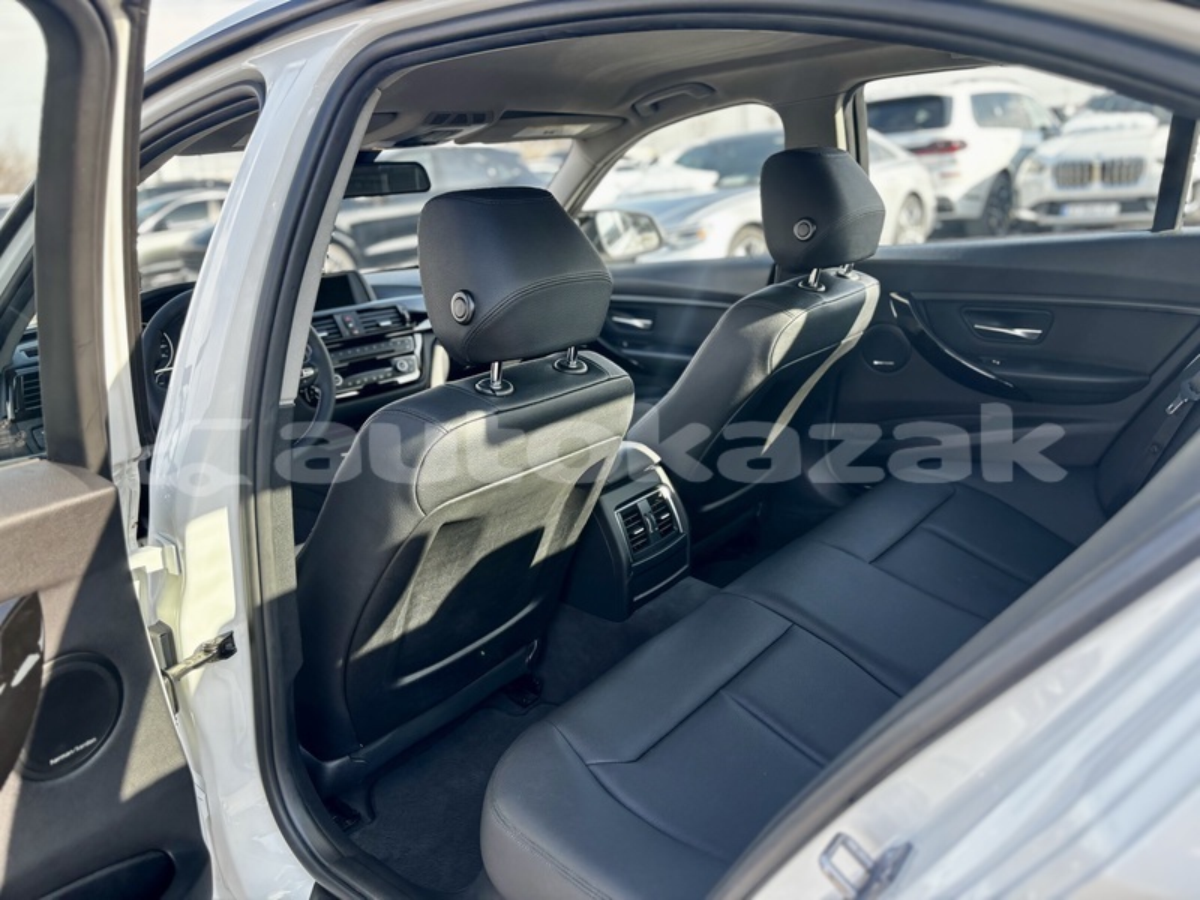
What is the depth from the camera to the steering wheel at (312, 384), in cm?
177.4
